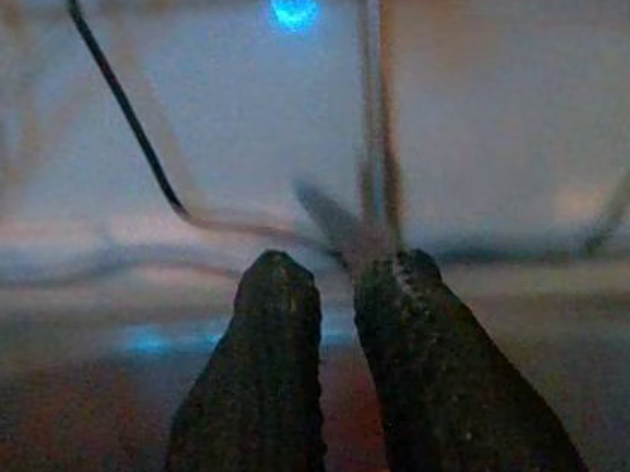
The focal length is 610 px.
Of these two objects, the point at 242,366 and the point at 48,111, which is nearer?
the point at 242,366

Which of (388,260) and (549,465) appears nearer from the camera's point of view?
(549,465)

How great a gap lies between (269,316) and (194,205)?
0.364m

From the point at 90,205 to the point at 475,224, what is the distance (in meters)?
0.281

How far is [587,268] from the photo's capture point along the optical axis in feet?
1.334

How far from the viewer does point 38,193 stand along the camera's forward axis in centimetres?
44.2

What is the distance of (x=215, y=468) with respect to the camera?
61 mm

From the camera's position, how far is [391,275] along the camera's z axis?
90 mm

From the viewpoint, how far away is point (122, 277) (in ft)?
1.420

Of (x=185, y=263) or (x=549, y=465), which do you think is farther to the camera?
(x=185, y=263)

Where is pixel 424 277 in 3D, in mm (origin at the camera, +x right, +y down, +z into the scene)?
(16, 6, 89)

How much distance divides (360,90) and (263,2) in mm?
85

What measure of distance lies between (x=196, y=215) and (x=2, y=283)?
153 millimetres

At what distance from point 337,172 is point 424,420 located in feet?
1.163

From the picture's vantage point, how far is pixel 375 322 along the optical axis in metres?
0.085

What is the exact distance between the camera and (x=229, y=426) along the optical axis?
0.064 metres

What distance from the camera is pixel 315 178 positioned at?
0.418m

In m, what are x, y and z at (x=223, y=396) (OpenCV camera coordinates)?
(-0.010, 0.018, 0.068)

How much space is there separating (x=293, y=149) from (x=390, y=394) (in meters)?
0.350

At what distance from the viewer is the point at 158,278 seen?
0.426m

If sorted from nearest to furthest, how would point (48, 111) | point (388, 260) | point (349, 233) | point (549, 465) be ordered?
point (549, 465) < point (388, 260) < point (349, 233) < point (48, 111)

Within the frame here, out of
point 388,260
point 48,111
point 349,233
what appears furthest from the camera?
point 48,111

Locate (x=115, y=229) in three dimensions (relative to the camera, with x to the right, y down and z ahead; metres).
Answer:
(-0.149, -0.005, 0.443)
